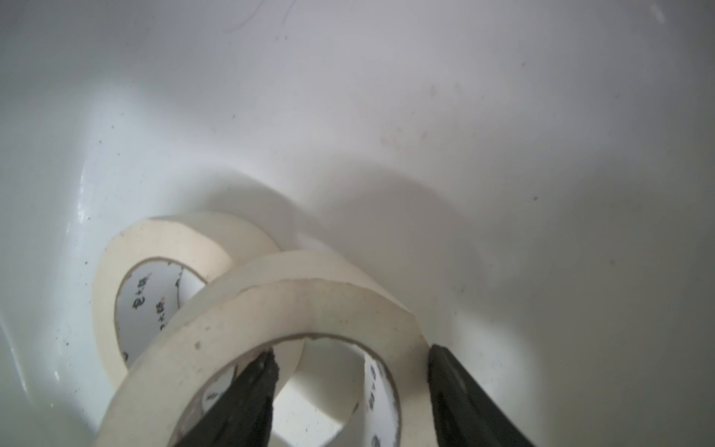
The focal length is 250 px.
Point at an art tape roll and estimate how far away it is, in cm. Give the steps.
Position in the image: (142, 294)
Edges: (94, 330), (231, 215)
Size in the image = √((231 - 94)² + (330 - 215)²) = 179 px
True size ≈ 9.7 cm
Distance = focal length × true size / size in the image = 250 × 9.7 / 179 = 13.5 cm
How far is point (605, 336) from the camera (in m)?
0.110
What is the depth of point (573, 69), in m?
0.099
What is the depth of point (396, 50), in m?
0.116
